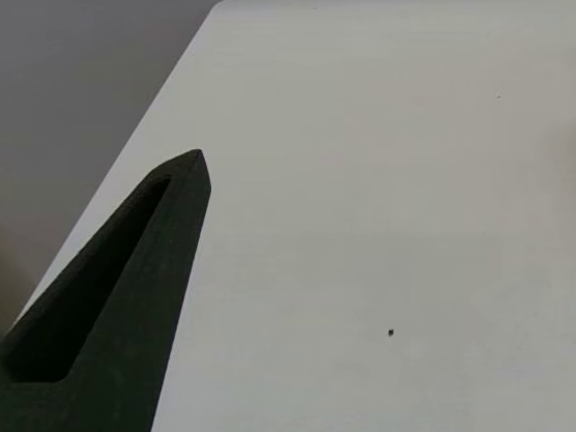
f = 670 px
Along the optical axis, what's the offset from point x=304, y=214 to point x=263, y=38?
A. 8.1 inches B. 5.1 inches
A. 8.1 inches
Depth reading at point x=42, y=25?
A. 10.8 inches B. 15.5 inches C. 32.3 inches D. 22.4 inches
C. 32.3 inches
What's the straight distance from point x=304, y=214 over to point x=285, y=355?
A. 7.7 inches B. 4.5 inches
B. 4.5 inches
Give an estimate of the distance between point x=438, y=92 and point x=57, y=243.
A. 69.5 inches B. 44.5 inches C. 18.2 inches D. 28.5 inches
D. 28.5 inches
